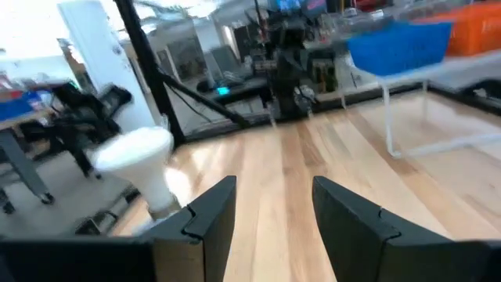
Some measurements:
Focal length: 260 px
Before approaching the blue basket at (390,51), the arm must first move 19 centimeters right and 5 centimeters up.
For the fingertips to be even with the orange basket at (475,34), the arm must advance 29 centimeters.
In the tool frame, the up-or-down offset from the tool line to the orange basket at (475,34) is 7 centimeters up.
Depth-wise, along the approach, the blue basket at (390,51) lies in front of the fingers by 30 centimeters.
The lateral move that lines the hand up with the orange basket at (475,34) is 30 centimeters right.
